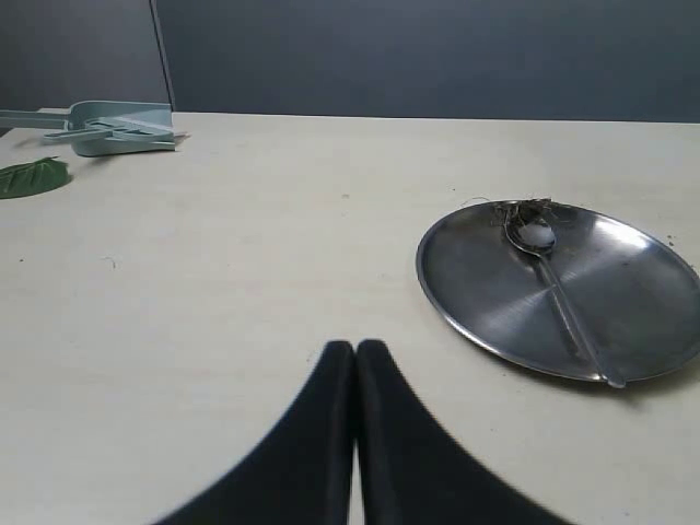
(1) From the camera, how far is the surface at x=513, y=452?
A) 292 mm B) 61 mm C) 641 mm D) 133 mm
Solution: A) 292 mm
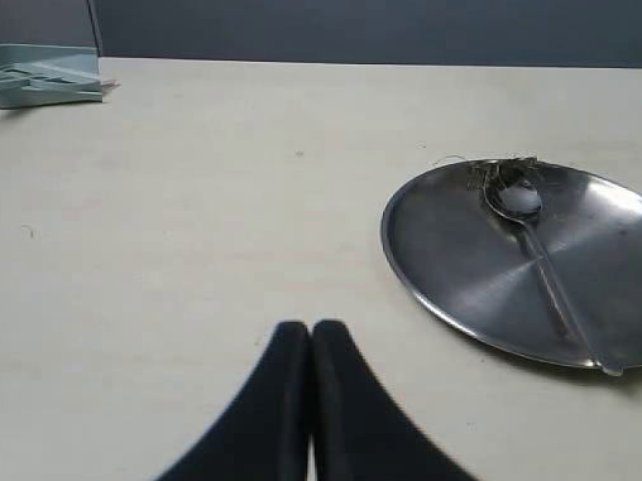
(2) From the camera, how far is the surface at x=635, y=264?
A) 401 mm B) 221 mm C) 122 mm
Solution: A) 401 mm
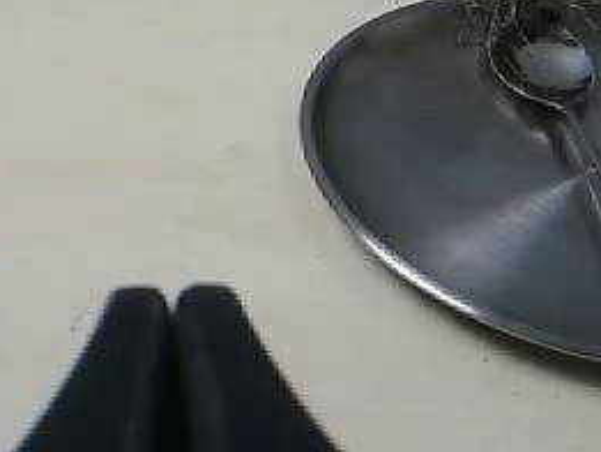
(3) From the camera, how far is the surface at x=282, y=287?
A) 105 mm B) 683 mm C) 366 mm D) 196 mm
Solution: C) 366 mm
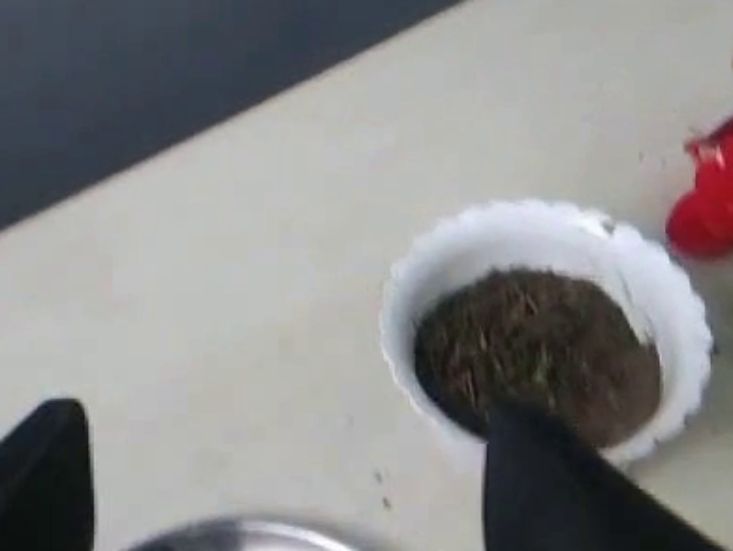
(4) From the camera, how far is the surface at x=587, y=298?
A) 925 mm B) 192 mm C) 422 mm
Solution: C) 422 mm
